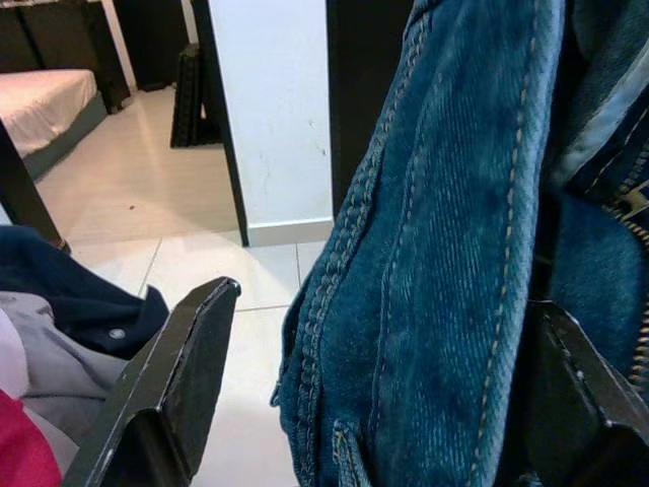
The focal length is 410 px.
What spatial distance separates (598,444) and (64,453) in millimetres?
345

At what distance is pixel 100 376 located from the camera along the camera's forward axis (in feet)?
1.077

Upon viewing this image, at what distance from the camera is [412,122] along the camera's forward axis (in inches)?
4.13

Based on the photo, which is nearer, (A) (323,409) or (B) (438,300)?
(B) (438,300)

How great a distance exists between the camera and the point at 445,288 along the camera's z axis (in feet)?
0.282

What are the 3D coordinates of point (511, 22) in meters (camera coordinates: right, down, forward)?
(0.035, -0.041, 0.077)

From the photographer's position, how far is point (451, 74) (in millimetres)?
90

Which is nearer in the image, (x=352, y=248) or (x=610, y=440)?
(x=610, y=440)

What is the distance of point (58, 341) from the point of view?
306 millimetres

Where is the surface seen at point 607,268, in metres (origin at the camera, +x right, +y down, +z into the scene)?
(0.070, 0.007, 0.101)

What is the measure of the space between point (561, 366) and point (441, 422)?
0.99 inches

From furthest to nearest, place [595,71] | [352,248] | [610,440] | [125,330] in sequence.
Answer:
[125,330], [352,248], [595,71], [610,440]

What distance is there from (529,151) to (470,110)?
0.67 inches

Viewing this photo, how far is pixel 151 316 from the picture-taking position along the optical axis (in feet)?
1.274

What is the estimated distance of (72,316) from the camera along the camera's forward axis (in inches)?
13.54

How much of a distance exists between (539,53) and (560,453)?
7.3 centimetres

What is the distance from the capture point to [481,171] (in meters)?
0.082

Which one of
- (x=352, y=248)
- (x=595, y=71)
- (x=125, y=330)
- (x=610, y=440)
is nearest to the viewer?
(x=610, y=440)

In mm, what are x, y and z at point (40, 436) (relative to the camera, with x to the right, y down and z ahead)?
(-169, 117, 244)

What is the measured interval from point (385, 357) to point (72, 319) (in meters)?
0.330

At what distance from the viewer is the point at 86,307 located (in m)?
0.356

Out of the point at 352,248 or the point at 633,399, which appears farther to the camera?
the point at 352,248

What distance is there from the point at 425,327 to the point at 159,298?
37.1 centimetres
